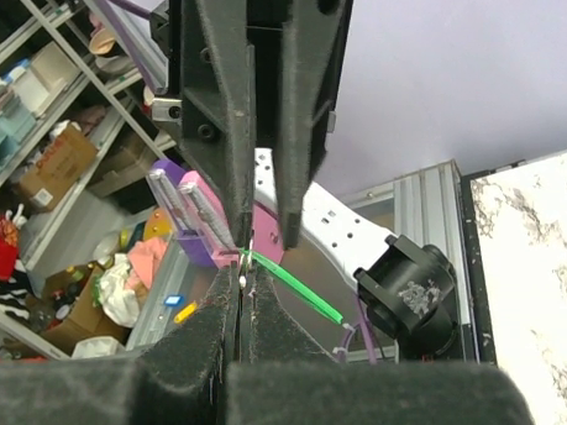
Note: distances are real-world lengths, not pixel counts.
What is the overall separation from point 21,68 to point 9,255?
92.1 cm

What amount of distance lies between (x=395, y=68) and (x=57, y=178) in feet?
6.298

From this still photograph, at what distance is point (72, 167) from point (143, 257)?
60.9 cm

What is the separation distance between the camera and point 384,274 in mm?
473

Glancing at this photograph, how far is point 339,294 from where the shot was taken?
0.679m

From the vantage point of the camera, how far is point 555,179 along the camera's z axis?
621mm

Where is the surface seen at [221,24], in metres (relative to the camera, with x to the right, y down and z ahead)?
(-0.020, -0.059, 0.152)

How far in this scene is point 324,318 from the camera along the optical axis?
0.662m

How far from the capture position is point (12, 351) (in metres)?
1.993

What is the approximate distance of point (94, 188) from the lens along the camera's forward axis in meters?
2.735

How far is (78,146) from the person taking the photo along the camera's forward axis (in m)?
2.295

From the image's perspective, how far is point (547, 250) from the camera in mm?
559

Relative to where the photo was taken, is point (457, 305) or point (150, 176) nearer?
point (457, 305)

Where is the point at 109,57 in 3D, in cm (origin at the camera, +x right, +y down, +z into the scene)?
(-84.9, -75.5, 232.3)

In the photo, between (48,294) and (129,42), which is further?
(48,294)

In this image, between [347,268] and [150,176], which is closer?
[347,268]

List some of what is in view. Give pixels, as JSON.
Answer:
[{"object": "fob", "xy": [298, 287]}]

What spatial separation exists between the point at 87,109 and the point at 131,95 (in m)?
0.252
